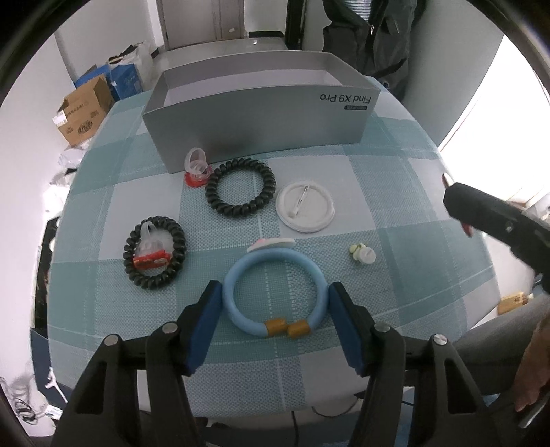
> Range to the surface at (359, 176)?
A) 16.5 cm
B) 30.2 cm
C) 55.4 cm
A)
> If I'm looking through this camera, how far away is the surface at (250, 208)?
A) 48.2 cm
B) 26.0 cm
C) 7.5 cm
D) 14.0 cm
D)
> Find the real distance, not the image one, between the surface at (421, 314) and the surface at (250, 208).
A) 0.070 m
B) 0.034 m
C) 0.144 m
C)
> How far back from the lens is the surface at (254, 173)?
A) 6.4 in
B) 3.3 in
A)
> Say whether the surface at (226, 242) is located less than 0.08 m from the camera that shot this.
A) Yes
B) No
B)
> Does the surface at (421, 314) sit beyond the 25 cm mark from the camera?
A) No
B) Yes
A)
